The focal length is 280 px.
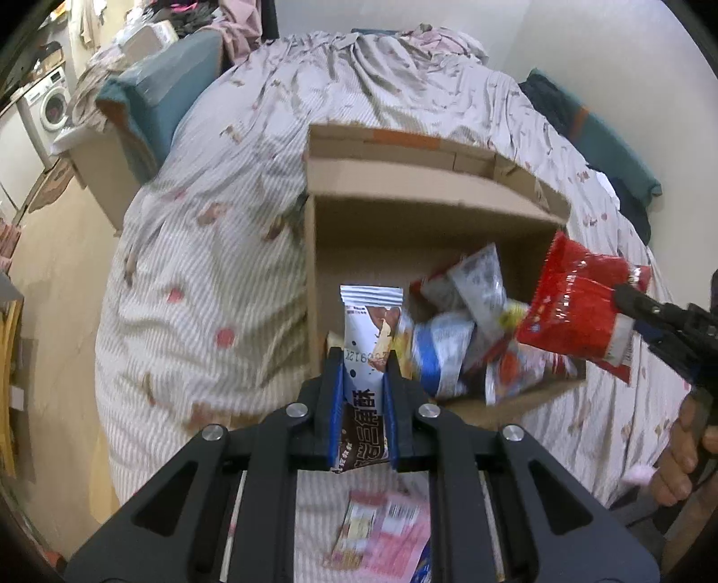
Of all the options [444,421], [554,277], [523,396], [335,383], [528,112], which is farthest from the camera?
[528,112]

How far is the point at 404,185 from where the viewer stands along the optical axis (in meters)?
0.229

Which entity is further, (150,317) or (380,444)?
(150,317)

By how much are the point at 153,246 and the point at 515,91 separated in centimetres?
130.3

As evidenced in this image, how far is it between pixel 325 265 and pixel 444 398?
0.175m

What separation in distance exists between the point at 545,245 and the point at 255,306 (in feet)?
1.106

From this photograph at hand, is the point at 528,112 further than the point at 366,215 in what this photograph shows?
Yes

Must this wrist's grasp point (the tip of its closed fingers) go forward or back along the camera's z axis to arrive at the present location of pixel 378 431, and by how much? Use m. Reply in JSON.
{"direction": "back", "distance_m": 0.029}

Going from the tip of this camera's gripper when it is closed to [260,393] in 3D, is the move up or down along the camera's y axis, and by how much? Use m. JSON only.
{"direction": "down", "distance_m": 0.067}

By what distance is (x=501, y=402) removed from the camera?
0.730 ft

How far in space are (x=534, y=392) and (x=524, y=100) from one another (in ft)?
3.772

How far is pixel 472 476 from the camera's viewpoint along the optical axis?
1.92 inches

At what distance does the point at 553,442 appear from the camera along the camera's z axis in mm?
244

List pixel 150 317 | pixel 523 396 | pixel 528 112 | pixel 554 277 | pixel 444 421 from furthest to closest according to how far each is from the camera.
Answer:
pixel 528 112 → pixel 150 317 → pixel 523 396 → pixel 554 277 → pixel 444 421

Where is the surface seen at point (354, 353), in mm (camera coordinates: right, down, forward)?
(-2, 25, 105)

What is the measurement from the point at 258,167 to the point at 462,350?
364 mm

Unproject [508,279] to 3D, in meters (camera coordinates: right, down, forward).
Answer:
(0.193, -0.011, 0.324)

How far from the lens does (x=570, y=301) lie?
15.8 cm

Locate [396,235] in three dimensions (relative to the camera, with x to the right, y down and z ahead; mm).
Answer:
(36, -52, 268)

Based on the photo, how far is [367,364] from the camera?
4.05 inches

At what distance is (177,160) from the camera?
322mm

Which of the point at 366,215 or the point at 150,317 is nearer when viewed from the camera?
the point at 366,215

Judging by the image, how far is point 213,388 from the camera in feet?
0.720

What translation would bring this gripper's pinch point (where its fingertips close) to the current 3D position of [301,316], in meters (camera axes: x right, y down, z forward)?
(-0.058, -0.006, 0.136)

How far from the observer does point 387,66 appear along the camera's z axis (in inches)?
28.99

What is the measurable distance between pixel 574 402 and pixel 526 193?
0.295 meters

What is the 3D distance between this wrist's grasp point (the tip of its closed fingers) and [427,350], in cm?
11.8
